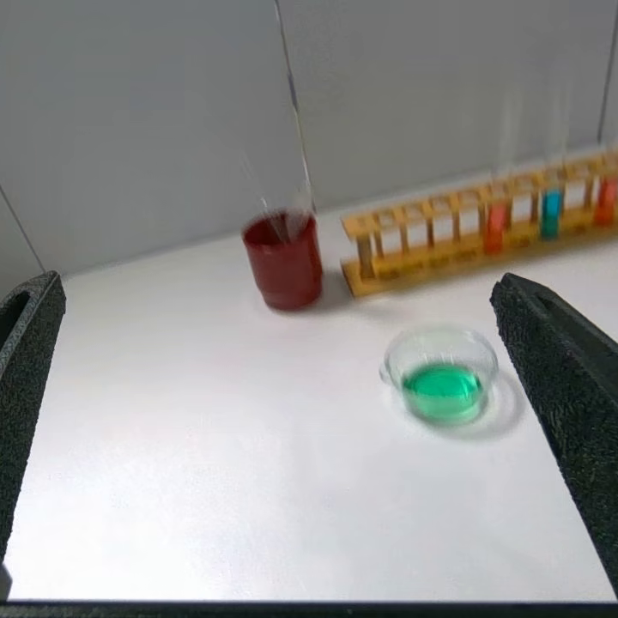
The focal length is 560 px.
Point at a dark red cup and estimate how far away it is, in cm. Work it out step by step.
Position in the image: (287, 267)
Opposite edges: (274, 213), (298, 308)
Size in the image = √((298 − 274)² + (308 − 213)²) = 98 px
True size ≈ 11.0 cm
Distance = focal length × true size ÷ size in the image = 560 × 11.0 ÷ 98 = 62.9 cm
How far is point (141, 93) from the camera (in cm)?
68.0
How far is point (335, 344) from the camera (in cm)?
55.4
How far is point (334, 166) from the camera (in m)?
0.749
